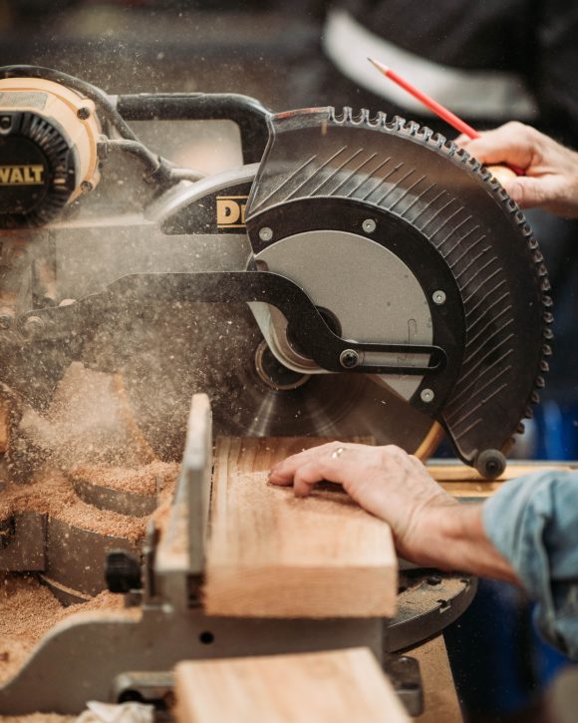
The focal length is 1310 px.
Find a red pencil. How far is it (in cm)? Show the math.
Position in the image: (433, 106)
Opposite edges: (368, 58), (523, 174)
Apparent size = √((523 - 368)² + (174 - 58)²) = 194 px
True size ≈ 17.4 cm
Depth = focal length × true size / apparent size = 1310 × 17.4 / 194 = 117.5 cm
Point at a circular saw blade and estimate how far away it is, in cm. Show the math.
Position in the image: (236, 381)
Opposite edges: (87, 345), (428, 432)
Apparent size = √((428 - 87)² + (432 - 345)²) = 352 px
True size ≈ 29.0 cm
Depth = focal length × true size / apparent size = 1310 × 29.0 / 352 = 107.9 cm
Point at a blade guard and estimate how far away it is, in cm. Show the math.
Position in the image: (443, 230)
Opposite edges: (321, 108), (536, 401)
Apparent size = √((536 - 321)² + (401 - 108)²) = 363 px
True size ≈ 29.3 cm
Depth = focal length × true size / apparent size = 1310 × 29.3 / 363 = 105.7 cm
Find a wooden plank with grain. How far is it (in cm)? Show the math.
Position in the image: (291, 543)
Opposite edges: (213, 488), (393, 613)
Apparent size = √((393 - 213)² + (613 - 488)²) = 219 px
True size ≈ 14.1 cm
Depth = focal length × true size / apparent size = 1310 × 14.1 / 219 = 84.3 cm
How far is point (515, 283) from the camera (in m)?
1.074
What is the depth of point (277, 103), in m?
1.380
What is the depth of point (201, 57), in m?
1.351
